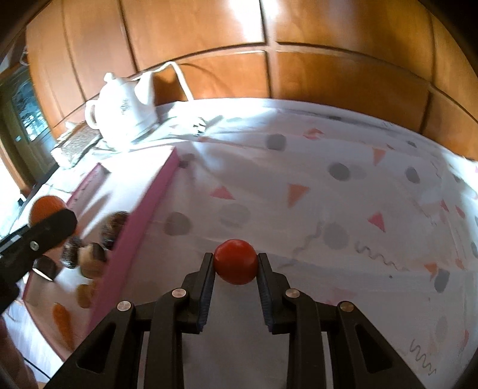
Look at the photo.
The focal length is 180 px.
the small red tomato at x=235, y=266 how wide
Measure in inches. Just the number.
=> 1.1
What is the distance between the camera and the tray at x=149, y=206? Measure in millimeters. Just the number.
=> 188
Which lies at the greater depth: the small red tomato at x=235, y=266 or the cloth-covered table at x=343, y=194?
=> cloth-covered table
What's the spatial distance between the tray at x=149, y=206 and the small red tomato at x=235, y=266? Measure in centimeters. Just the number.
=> 12.9
